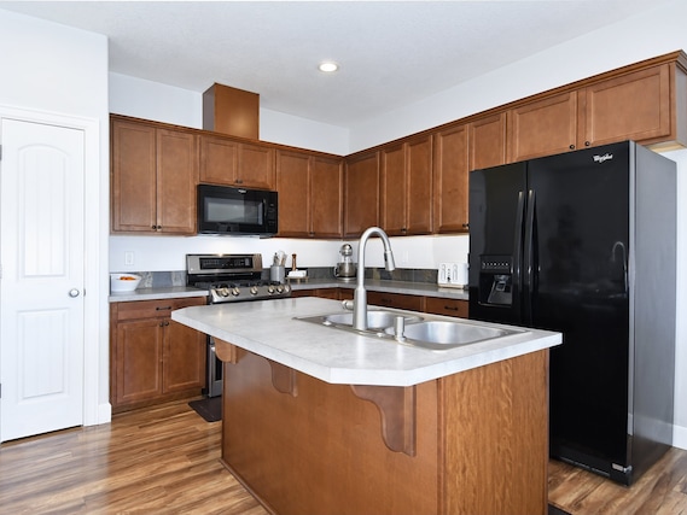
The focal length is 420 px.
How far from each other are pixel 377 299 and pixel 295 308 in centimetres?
187

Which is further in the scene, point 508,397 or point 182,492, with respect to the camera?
point 182,492

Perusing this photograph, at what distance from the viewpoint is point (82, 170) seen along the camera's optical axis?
2832 millimetres

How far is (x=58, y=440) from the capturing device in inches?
103

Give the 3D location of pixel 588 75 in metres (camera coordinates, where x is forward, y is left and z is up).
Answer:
(3.03, -1.71, 1.28)

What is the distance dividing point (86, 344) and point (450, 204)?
3.00m

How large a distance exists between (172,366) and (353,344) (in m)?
2.45

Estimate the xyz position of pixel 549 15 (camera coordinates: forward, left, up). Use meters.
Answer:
(2.75, -1.31, 1.55)

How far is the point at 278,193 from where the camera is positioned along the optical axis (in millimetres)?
4286

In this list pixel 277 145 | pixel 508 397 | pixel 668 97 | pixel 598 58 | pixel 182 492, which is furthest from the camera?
pixel 277 145

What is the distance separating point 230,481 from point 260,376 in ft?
2.18

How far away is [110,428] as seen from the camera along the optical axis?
2817 mm

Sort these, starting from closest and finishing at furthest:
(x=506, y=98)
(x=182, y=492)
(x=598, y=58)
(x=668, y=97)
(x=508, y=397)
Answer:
(x=508, y=397) → (x=182, y=492) → (x=668, y=97) → (x=598, y=58) → (x=506, y=98)

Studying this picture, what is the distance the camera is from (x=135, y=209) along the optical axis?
11.1ft

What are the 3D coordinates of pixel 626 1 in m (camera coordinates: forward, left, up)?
(2.64, -1.71, 1.56)

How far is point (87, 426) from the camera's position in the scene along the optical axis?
284cm

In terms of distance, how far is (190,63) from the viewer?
11.0 ft

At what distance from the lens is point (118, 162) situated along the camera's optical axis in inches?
129

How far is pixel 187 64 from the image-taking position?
3375 mm

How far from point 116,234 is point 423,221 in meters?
2.62

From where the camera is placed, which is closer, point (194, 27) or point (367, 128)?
point (194, 27)

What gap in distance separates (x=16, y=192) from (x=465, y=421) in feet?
9.53

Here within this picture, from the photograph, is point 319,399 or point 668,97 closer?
point 319,399
